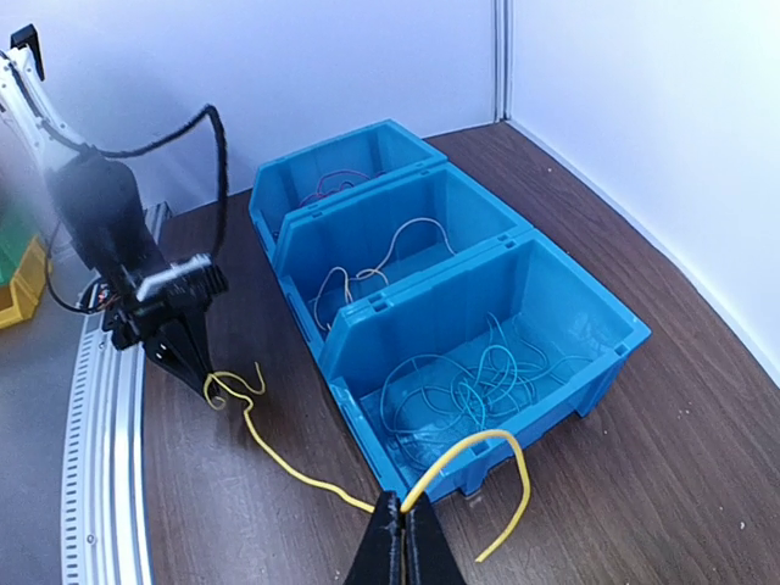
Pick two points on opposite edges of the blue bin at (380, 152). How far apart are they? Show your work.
Physical size: about 24.3 cm
Opposite edges: (252, 219), (409, 132)
Apparent size = sqrt((409 - 252)^2 + (219 - 132)^2) = 179 px
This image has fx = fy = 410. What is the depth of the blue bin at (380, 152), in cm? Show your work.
Distance = focal length * physical size / apparent size = 410 * 24.3 / 179 = 55.7 cm
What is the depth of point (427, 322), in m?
0.375
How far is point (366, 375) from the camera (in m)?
0.381
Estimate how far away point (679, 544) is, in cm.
26.0
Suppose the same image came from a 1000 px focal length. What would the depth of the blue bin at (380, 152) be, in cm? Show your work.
Distance = focal length * physical size / apparent size = 1000 * 24.3 / 179 = 135.8 cm
